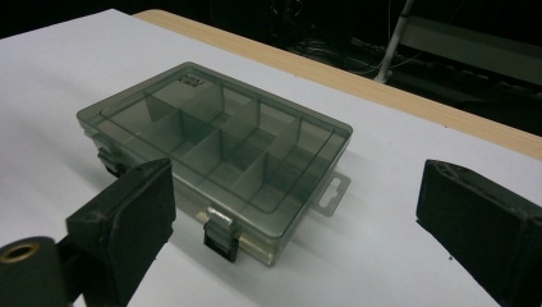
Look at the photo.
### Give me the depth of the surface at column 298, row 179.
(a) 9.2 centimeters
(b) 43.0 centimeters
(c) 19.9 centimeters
c

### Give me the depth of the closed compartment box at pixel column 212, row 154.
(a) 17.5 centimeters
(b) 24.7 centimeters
b

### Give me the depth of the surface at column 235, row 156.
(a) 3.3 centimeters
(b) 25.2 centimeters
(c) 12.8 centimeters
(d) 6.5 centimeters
b

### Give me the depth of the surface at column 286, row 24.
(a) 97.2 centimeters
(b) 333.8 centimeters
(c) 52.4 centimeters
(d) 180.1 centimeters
d

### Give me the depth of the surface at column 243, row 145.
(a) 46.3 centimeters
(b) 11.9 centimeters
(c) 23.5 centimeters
c

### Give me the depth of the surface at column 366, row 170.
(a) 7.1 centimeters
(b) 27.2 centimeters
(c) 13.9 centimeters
b

